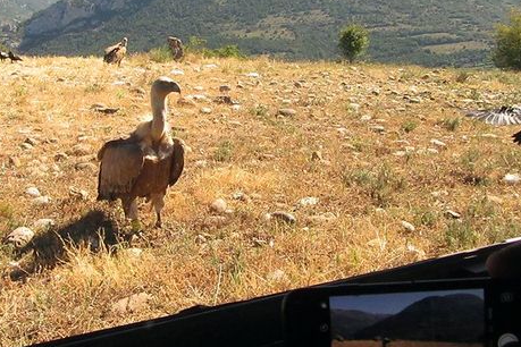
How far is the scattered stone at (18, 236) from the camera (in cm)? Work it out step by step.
Edge pixels: (8, 243), (32, 228)
Real span ≈ 21.5 cm
Span in the image = √((32 - 8)² + (243 - 228)²) = 28 px
Focal length ≈ 630 px
Distance from the camera = focal length · real span / span in the image = 630 · 21.5 / 28 = 483.8 cm
